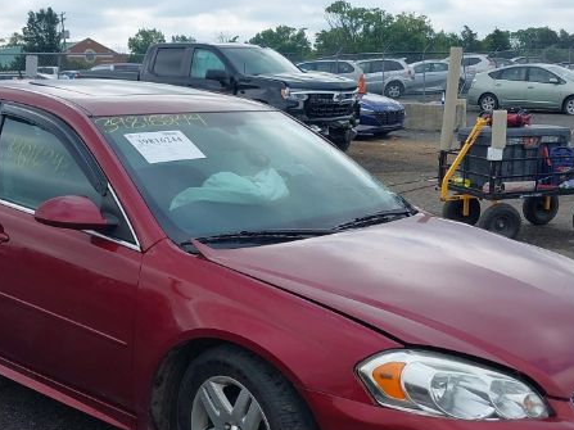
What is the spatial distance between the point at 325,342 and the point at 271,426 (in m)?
0.36

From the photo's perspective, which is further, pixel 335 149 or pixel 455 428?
pixel 335 149

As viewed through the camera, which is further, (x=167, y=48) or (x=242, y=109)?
(x=167, y=48)

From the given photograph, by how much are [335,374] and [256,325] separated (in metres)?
0.35

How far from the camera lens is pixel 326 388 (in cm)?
294

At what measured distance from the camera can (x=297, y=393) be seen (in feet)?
10.0

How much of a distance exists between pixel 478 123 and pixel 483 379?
5.81 metres

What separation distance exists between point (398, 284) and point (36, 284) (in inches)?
63.0

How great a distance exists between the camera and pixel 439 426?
280 cm

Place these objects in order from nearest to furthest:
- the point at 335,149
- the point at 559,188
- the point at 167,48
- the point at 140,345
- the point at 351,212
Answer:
the point at 140,345
the point at 351,212
the point at 335,149
the point at 559,188
the point at 167,48

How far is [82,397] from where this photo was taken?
3.83m

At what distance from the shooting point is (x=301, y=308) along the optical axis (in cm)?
311

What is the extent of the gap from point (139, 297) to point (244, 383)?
1.99 feet

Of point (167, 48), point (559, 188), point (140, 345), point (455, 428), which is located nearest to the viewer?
point (455, 428)

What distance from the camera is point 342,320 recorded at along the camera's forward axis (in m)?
3.04

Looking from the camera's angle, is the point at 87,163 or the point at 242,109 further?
the point at 242,109

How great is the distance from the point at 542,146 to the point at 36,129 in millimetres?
5499

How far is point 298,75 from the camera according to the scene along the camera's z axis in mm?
14826

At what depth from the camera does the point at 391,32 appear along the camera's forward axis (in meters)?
73.3

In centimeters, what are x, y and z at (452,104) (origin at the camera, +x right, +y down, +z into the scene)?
(162, -107, 898)

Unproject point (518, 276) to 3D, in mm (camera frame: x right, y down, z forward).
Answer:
(909, 244, 3575)

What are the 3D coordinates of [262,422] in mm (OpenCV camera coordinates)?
(-86, 737, 3170)

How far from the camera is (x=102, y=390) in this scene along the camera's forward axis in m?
3.71
